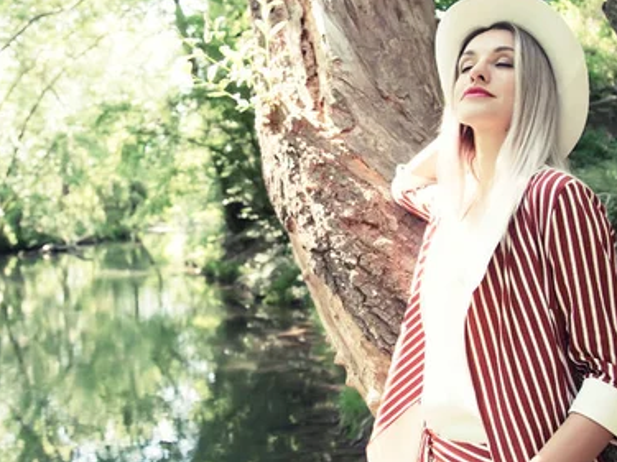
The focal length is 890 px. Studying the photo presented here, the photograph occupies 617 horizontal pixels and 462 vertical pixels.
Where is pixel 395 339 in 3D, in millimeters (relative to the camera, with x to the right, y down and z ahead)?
(213, 265, 2189)

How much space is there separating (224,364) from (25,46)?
1873cm

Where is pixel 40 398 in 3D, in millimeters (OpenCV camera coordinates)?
(-3591, 2246, 11869)

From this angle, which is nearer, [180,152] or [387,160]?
[387,160]

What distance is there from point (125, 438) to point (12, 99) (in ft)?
79.4

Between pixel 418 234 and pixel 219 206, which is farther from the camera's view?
pixel 219 206

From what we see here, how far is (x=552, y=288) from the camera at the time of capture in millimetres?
1523

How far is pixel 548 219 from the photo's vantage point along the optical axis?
4.88 ft

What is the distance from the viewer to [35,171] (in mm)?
32692

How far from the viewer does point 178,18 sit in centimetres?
1844

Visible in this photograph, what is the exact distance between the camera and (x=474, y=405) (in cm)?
158

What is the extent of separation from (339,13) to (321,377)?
397 inches

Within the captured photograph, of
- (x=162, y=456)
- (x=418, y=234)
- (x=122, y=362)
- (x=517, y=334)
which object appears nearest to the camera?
(x=517, y=334)

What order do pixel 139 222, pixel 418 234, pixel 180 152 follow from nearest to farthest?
pixel 418 234 < pixel 180 152 < pixel 139 222

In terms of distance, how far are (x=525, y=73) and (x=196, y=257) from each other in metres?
26.1

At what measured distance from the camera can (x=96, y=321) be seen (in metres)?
18.6

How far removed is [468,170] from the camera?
1.75 meters

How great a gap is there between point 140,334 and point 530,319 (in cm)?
1552

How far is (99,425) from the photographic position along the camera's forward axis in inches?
412

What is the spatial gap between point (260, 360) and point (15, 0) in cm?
1191

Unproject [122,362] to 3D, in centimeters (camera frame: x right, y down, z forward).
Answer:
(-295, 208, 1406)

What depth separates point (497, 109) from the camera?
1640 mm
